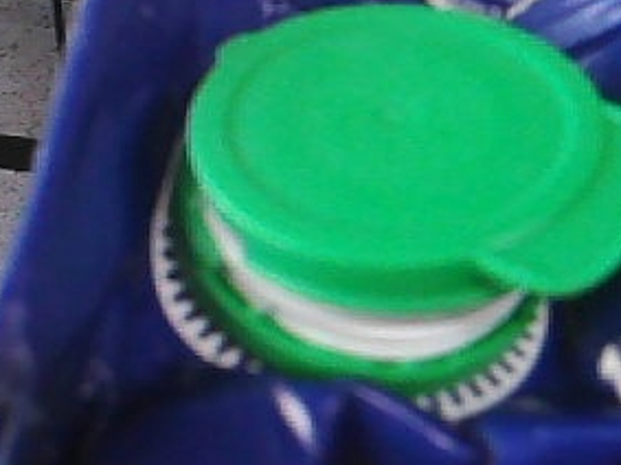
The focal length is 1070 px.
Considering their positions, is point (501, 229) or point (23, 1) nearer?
point (501, 229)

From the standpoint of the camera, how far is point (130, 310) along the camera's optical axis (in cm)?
6.9

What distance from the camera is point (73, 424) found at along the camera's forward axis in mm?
66

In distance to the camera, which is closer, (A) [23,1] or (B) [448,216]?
(B) [448,216]

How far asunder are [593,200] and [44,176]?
0.112 ft

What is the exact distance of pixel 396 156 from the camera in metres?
0.069

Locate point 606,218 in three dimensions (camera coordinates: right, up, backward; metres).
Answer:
(0.018, 0.001, -0.067)

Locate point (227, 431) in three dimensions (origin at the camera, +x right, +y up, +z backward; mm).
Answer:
(-5, -12, -67)

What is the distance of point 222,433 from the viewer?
2.62 inches

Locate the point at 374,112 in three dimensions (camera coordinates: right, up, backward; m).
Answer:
(0.004, 0.008, -0.071)

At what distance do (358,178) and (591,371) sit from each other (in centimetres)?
2.1

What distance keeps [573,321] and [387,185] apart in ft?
0.059

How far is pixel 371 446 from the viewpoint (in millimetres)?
68

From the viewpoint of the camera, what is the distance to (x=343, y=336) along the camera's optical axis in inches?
2.68

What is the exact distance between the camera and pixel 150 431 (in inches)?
2.64

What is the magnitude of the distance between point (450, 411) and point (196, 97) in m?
0.026

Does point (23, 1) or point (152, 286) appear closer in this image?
point (152, 286)

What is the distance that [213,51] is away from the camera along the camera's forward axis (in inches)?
3.12

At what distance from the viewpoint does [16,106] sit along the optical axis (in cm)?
42.4
